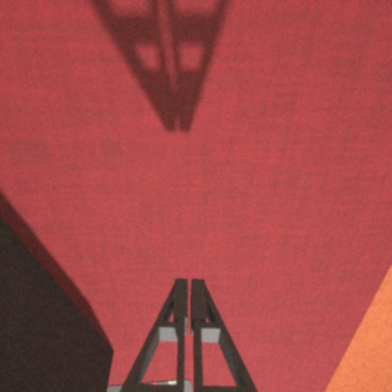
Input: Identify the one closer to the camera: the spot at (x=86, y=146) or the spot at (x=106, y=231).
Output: The spot at (x=86, y=146)
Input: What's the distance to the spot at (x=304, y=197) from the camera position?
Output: 168 mm
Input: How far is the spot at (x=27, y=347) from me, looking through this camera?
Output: 161 mm
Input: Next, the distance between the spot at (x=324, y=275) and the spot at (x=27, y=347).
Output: 175 mm
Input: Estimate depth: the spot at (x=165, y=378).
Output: 271 mm
